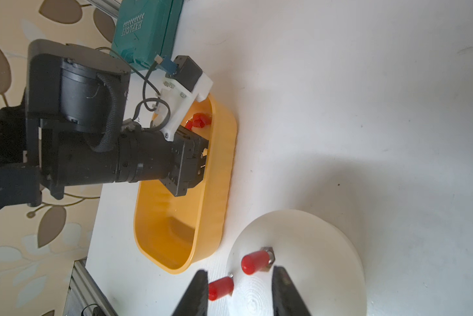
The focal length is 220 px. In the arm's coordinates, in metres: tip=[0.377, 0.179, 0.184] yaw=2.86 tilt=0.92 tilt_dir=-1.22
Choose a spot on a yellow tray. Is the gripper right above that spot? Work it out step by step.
Yellow tray: pixel (177, 224)
Where the gripper would land: (304, 256)
Error right in the picture ≈ -0.277 m
Error up in the picture ≈ 0.008 m
Picture right, in the arm's axes = (cos(yaw), sin(yaw)) = (cos(2.86), sin(2.86)) = (-0.961, 0.278)
Picture up, in the arm's axes = (-sin(yaw), cos(yaw)) = (-0.278, -0.961)
Move = error right × picture right + error up × picture up = -0.277 × (-0.961, 0.278) + 0.008 × (-0.278, -0.961) = (0.264, -0.085) m
Target = tip + move = (0.377, 0.179) + (0.264, -0.085) = (0.641, 0.094) m
Distance to move = √(0.264² + (-0.085)²) = 0.277 m
Lined up (within 0.02 m)? 0.277 ≥ 0.02, so no
